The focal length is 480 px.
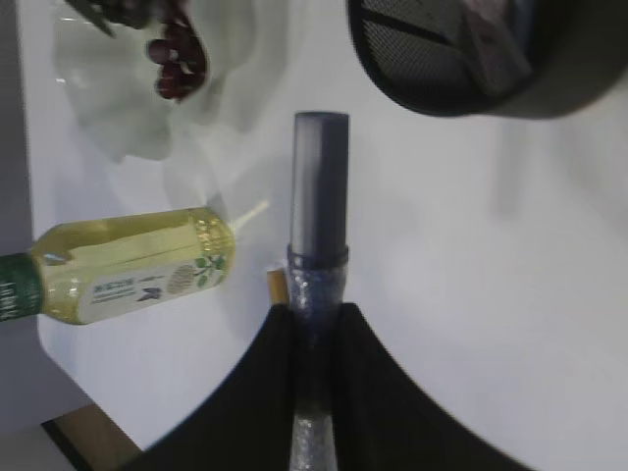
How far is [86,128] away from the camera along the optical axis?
16.92 inches

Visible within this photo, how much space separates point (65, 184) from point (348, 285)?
0.439 m

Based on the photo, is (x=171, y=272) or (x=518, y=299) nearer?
(x=518, y=299)

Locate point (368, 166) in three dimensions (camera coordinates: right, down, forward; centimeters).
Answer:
(3.3, -3.2, 30.7)

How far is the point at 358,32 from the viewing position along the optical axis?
17.9cm

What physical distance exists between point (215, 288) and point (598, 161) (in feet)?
1.037

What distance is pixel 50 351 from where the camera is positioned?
0.723 m

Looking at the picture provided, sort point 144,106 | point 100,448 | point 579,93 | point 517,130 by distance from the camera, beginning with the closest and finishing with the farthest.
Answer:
1. point 579,93
2. point 517,130
3. point 144,106
4. point 100,448

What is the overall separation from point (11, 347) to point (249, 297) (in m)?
0.907

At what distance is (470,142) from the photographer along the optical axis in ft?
0.861

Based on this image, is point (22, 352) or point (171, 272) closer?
point (171, 272)

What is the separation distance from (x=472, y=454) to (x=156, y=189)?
449 mm

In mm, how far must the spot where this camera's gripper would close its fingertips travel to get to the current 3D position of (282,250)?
249

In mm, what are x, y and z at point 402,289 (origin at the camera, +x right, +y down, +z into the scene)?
(55, 46, 303)

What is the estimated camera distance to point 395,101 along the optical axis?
176 millimetres

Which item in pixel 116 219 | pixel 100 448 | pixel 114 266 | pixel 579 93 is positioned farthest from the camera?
pixel 100 448

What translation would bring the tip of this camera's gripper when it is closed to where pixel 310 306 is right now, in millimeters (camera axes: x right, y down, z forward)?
(0, -5, -13)

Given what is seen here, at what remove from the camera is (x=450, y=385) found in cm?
29.0

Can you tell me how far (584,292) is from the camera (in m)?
0.236

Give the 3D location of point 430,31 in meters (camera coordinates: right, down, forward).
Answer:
(0.046, -0.074, 0.194)

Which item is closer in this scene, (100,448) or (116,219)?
(116,219)

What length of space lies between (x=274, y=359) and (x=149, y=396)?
1.688ft

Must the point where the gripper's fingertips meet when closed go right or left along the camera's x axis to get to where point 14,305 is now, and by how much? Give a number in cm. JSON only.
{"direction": "left", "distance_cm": 18.2}

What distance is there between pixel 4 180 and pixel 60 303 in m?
0.833

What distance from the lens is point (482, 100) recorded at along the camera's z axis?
163mm

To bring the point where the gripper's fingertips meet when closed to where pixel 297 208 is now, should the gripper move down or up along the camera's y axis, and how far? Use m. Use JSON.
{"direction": "up", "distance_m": 0.027}

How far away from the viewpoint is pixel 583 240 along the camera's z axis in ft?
0.766
